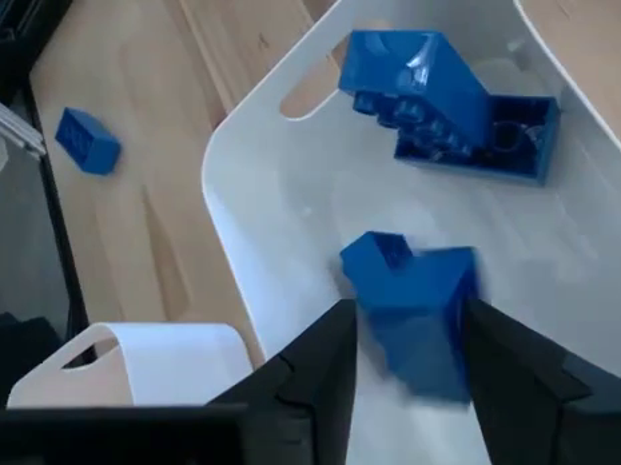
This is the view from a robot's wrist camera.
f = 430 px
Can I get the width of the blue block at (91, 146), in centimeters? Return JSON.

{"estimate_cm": 3.9}

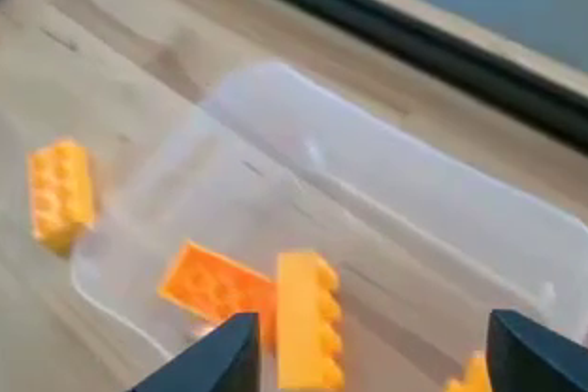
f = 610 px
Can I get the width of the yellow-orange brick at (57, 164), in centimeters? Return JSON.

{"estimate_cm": 3.6}

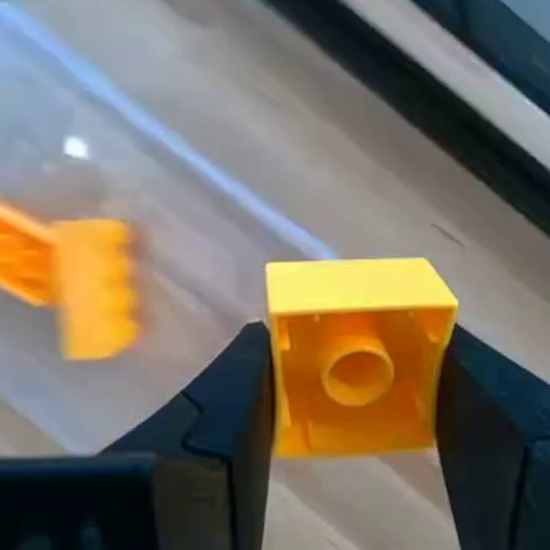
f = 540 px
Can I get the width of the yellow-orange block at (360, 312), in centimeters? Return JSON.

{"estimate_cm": 2.9}

